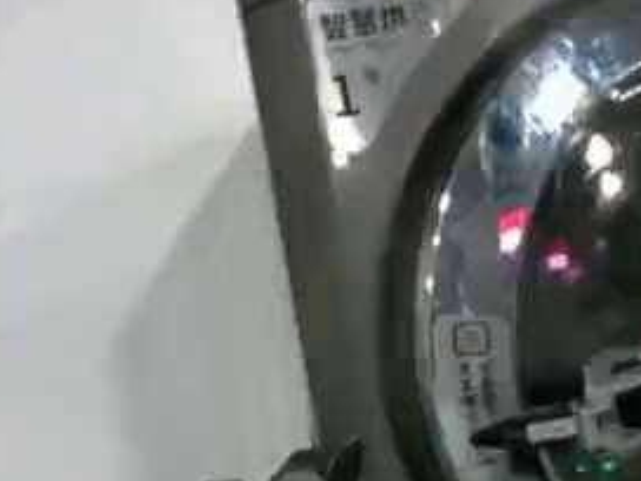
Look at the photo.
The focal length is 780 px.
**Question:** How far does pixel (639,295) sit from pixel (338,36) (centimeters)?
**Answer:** 29.9 centimetres

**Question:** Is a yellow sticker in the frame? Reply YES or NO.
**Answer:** NO

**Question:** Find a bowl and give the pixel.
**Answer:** Bowl not visible

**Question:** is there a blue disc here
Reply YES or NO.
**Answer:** NO

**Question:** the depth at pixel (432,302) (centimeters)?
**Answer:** 53.5 centimetres

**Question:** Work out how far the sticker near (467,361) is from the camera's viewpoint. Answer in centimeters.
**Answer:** 52.6 centimetres

